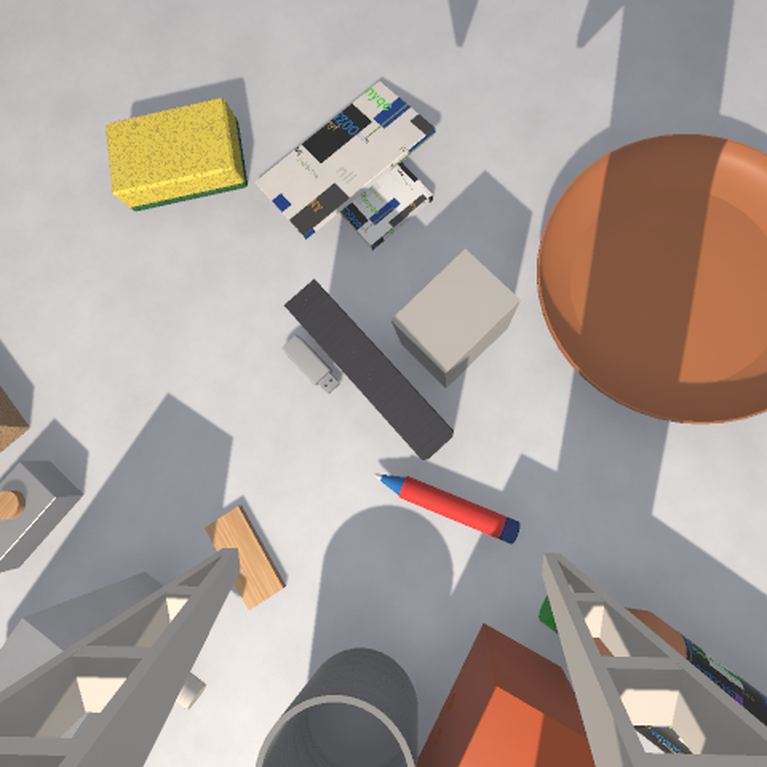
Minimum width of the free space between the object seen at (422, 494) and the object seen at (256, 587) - 9.9 centimetres
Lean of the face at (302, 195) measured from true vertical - 80 degrees
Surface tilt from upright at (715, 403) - 63 degrees
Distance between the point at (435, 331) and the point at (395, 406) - 5.9 centimetres
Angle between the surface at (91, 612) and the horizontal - 90 degrees
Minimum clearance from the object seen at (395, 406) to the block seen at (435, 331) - 1.9 centimetres
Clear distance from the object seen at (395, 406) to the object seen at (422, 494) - 1.7 centimetres
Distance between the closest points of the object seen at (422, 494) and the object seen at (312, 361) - 7.1 centimetres
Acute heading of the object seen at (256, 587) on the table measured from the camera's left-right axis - 58 degrees
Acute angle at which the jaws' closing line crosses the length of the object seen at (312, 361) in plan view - 45 degrees
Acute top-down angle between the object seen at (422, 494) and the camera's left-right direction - 22 degrees
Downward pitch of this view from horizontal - 78 degrees
